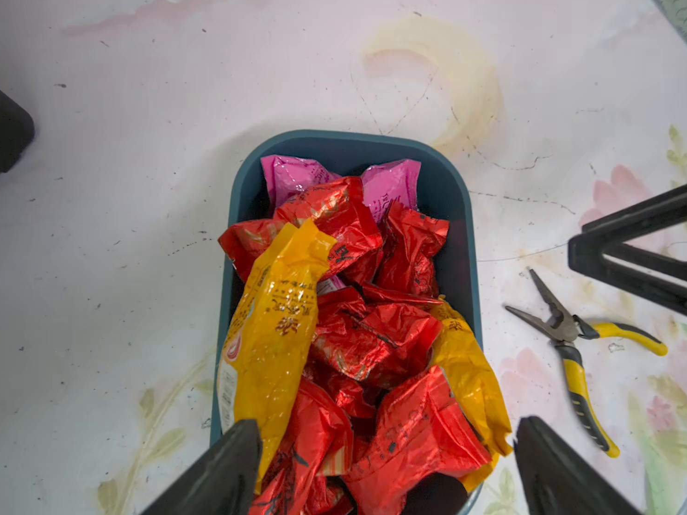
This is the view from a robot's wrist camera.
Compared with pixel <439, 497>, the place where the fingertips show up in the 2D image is higher.
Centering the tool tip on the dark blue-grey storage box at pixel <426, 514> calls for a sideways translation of 24 millimetres to the right.
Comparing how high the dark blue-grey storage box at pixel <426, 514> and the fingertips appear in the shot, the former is lower.
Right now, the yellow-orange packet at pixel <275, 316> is 74 millimetres from the gripper tips.
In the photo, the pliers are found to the right of the gripper.
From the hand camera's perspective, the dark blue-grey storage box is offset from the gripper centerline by 135 millimetres down.
